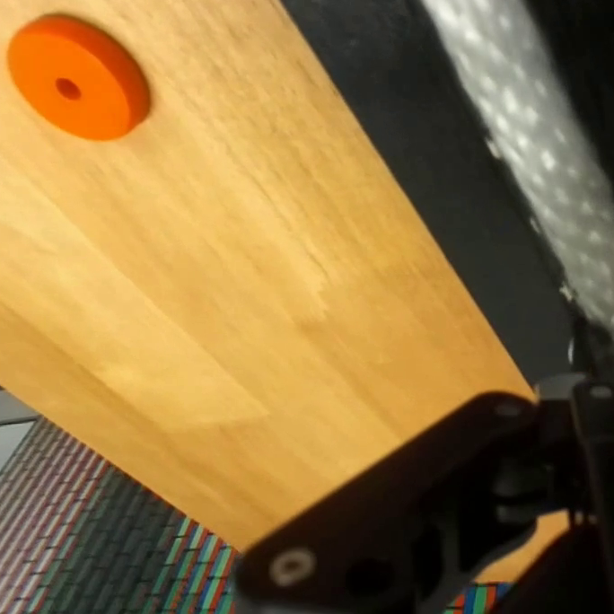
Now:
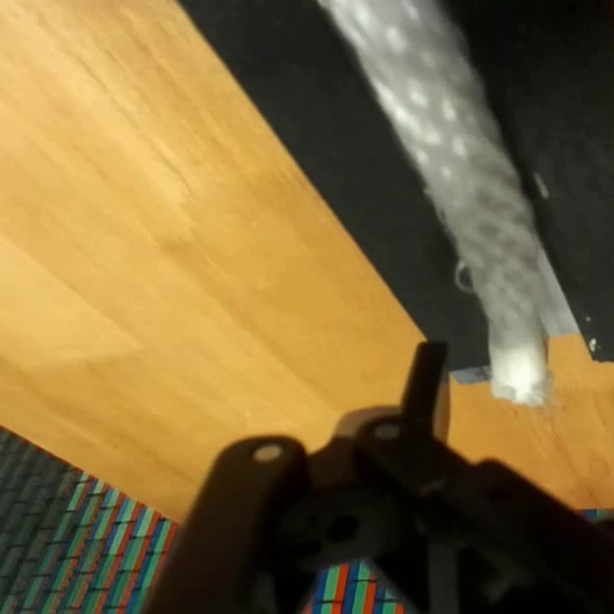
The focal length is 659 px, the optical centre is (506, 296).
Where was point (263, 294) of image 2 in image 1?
[380, 368]
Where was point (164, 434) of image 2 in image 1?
[278, 492]
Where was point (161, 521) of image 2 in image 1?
hidden
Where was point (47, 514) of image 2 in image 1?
[146, 567]
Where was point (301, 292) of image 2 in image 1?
[413, 366]
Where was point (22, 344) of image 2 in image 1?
[168, 409]
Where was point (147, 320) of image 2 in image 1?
[277, 390]
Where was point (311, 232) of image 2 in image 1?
[427, 315]
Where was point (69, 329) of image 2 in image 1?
[210, 397]
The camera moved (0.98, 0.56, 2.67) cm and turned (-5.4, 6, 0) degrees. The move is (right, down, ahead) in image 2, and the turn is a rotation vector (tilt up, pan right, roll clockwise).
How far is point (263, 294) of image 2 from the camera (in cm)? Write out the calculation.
In image 1: (380, 368)
Lens distortion: small
With the camera's turn undone = (380, 368) rotated by (5.4, -6, 0) degrees = (308, 307)
Disparity in x = 308 - 263 = 45 px
Pixels from centre = 308 - 506 = -198 px
Depth = (focal length · move right - pixels from centre · move ahead) / disparity = (659 · 0.98 - (-198) · 2.67) / 45 = (645.82 - (-528.66)) / 45 = 1174.48 / 45 = 26.1 cm
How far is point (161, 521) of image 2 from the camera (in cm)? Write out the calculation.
In image 1: hidden, so can't triangulate
Estimated depth ≈ 91.0 cm
